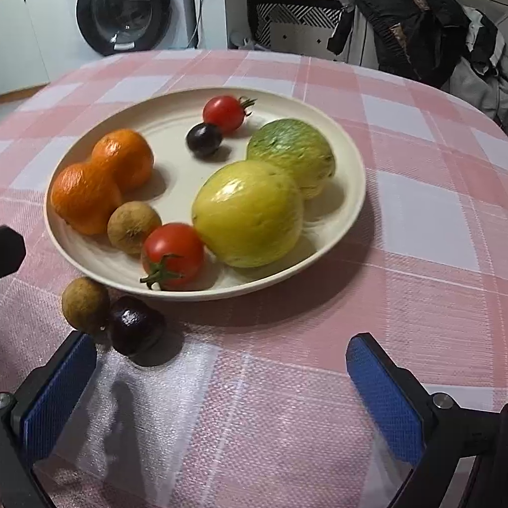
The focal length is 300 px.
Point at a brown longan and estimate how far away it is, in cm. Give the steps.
Location: (134, 220)
Endpoints: (118, 249), (146, 203)
Size in the image = sqrt((146 - 118)^2 + (249 - 203)^2) = 54 px
Physical size: about 3.0 cm
Distance from the camera = focal length * physical size / size in the image = 300 * 3.0 / 54 = 16.7 cm
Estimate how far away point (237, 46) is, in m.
1.370
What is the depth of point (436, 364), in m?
0.124
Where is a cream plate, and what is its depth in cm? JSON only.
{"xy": [350, 188], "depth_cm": 17.6}
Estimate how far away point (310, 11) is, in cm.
151.0
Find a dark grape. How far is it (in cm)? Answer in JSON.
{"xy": [135, 325], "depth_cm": 13.0}
